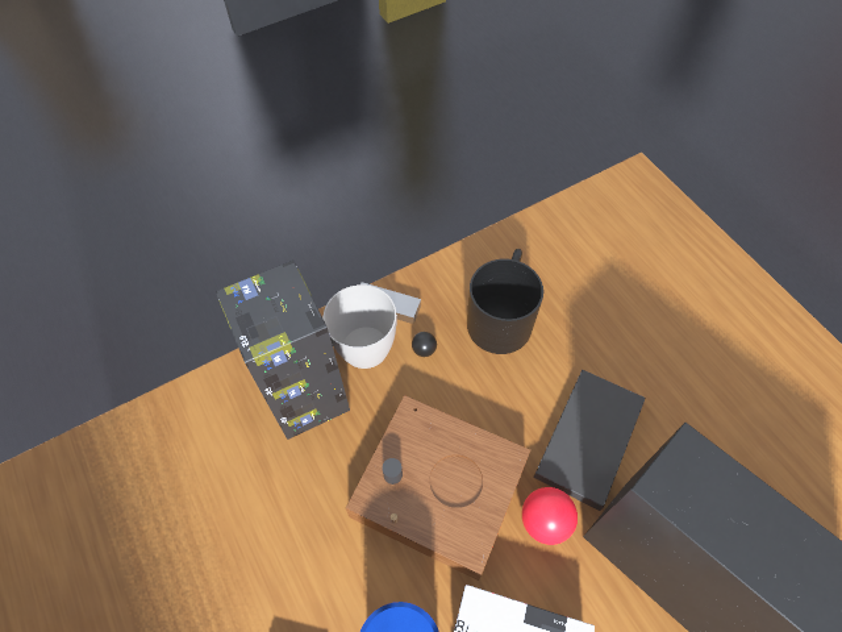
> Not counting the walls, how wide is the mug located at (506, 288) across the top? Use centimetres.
7.6
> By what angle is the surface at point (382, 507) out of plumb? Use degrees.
90
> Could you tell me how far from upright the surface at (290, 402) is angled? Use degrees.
0
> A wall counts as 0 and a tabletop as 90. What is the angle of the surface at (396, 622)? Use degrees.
90
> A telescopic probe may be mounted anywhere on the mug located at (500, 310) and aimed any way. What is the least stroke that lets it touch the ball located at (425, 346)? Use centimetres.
4.2
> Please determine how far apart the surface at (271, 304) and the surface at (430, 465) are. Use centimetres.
22.8
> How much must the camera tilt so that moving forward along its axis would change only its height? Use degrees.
30
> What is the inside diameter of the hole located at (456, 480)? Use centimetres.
5.3
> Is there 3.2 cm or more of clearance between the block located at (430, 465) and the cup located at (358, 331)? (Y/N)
Y
